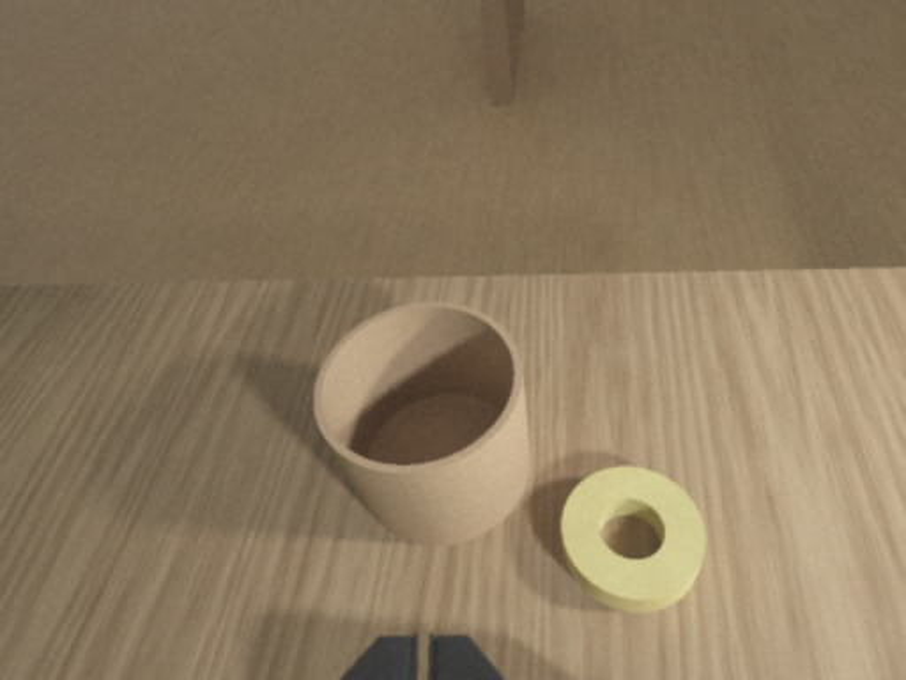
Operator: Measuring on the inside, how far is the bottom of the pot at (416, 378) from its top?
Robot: 8.0 cm
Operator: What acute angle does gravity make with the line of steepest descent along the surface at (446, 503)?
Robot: 1°
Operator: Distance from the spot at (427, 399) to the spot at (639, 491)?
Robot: 14.4 cm
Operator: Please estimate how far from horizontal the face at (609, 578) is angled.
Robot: 1°
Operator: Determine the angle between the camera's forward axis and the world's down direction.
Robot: 42°
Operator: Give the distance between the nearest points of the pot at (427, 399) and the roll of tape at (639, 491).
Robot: 2.8 cm
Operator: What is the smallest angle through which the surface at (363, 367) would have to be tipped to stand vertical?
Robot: 1°
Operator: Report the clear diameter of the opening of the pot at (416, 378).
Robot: 9.8 cm
